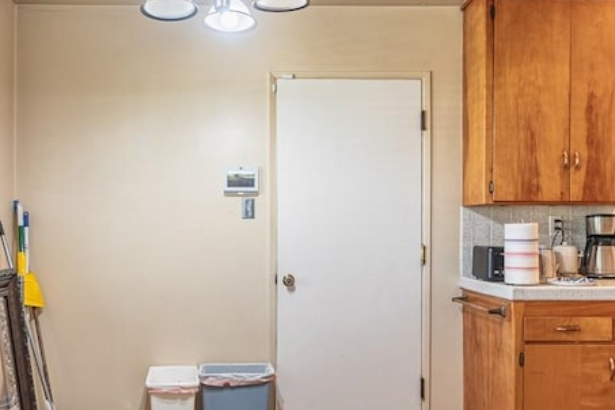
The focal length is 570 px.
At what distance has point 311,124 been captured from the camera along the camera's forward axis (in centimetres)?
331

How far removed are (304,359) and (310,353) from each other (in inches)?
1.7

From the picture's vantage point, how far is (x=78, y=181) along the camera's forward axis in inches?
125

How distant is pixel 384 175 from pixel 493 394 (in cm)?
130

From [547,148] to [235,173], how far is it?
1.68 m

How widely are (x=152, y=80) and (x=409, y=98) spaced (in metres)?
1.48

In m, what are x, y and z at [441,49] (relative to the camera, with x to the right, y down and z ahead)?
(0.77, -0.90, 3.43)

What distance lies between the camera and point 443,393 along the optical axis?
336 cm

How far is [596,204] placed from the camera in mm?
3276

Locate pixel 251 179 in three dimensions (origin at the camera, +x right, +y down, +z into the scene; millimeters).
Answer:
(-321, -142, 3260)

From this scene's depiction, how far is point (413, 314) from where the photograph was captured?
3.34 metres

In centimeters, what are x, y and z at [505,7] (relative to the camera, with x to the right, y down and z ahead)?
(103, -103, 314)

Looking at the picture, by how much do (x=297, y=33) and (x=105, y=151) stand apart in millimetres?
1299

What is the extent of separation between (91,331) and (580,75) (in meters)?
3.00

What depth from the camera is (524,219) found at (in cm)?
341

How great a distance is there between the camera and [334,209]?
3.30m

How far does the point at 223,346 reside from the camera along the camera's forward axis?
127 inches

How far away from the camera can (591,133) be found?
3.17 metres
